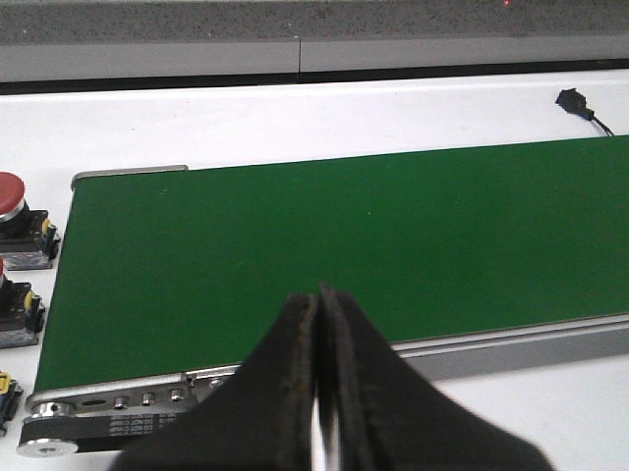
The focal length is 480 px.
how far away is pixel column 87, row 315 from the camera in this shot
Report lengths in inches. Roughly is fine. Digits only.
11
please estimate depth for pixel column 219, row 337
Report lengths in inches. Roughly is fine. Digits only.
11
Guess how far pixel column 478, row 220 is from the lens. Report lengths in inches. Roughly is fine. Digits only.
13
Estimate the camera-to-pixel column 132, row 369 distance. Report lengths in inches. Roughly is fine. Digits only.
10
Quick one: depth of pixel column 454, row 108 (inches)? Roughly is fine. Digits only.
20
